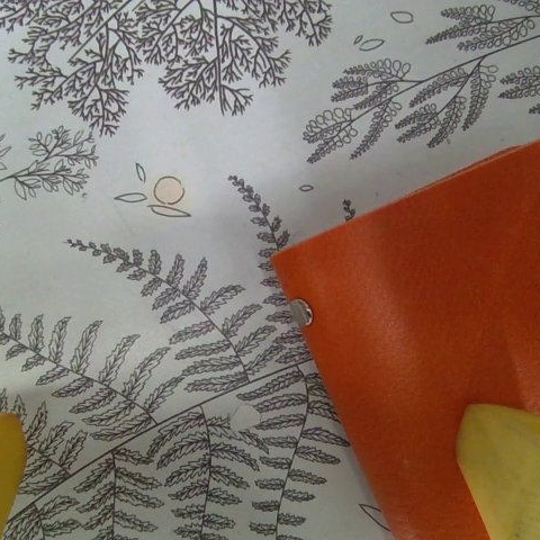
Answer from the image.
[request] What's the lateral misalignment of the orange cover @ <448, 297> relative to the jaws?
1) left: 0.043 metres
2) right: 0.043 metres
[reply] 2
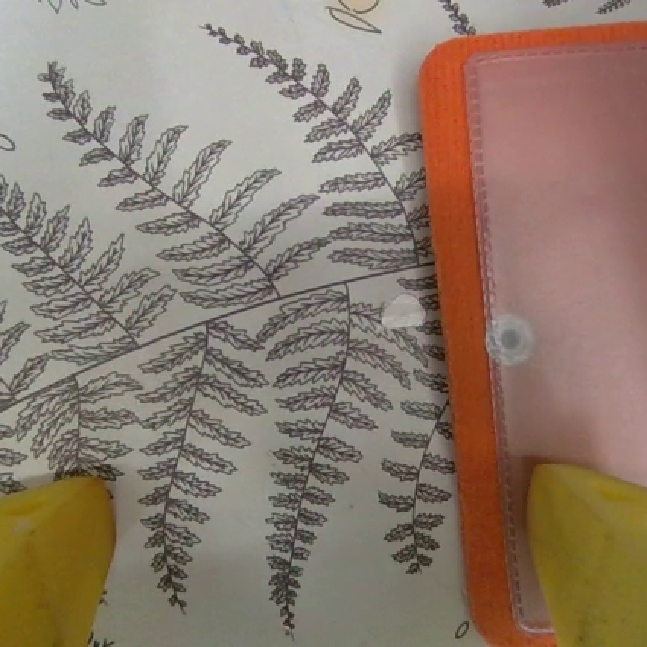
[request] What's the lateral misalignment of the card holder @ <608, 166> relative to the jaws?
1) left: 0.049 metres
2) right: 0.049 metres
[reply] 2
